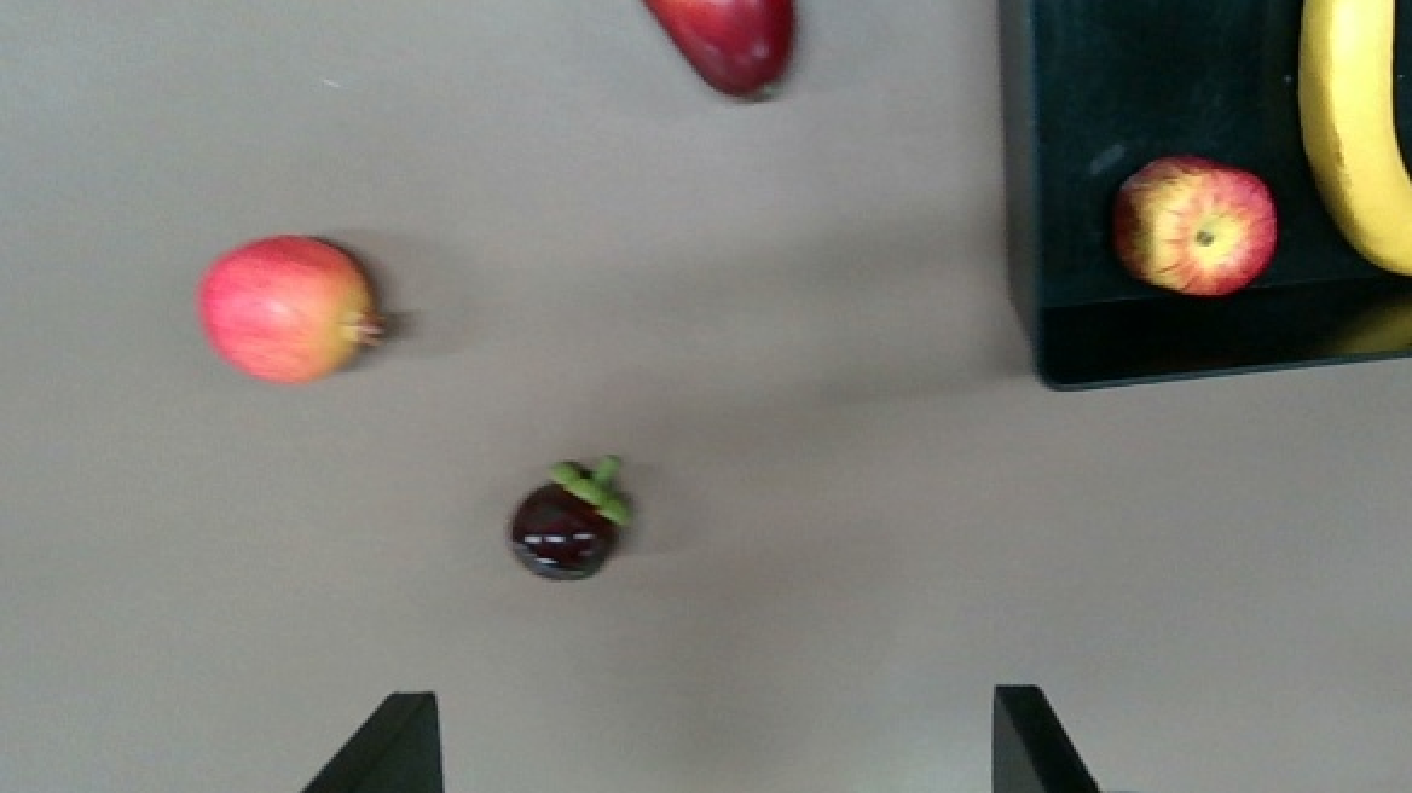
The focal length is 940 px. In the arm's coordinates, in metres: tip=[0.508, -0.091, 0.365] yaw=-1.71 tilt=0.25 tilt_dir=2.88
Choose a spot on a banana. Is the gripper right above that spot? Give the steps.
Banana: pixel (1360, 102)
Where the gripper would land: (781, 248)
Offset right in the picture ≈ 0.283 m
Offset up in the picture ≈ 0.075 m
Picture right, in the arm's axes = (cos(yaw), sin(yaw)) = (cos(-1.71), sin(-1.71)) = (-0.139, -0.990)
Picture up, in the arm's axes = (-sin(yaw), cos(yaw)) = (0.990, -0.139)
Move = offset right * picture right + offset up * picture up = 0.283 * (-0.139, -0.990) + 0.075 * (0.990, -0.139) = (0.035, -0.291) m
Goal = tip + move = (0.508, -0.091) + (0.035, -0.291) = (0.543, -0.382) m
Length of the move = sqrt(0.035^2 + (-0.291)^2) = 0.293 m
Lined up (within 0.02 m)? 0.293 >= 0.02, so no
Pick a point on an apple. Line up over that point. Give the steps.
Apple: pixel (1195, 228)
Where the gripper would land: (781, 248)
Offset right in the picture ≈ 0.199 m
Offset up in the picture ≈ 0.020 m
Picture right, in the arm's axes = (cos(yaw), sin(yaw)) = (cos(-1.71), sin(-1.71)) = (-0.139, -0.990)
Picture up, in the arm's axes = (-sin(yaw), cos(yaw)) = (0.990, -0.139)
Move = offset right * picture right + offset up * picture up = 0.199 * (-0.139, -0.990) + 0.020 * (0.990, -0.139) = (-0.008, -0.200) m
Goal = tip + move = (0.508, -0.091) + (-0.008, -0.200) = (0.500, -0.291) m
Length of the move = sqrt((-0.008)^2 + (-0.200)^2) = 0.200 m
Lined up before moving (within 0.02 m)? 0.200 >= 0.02, so no
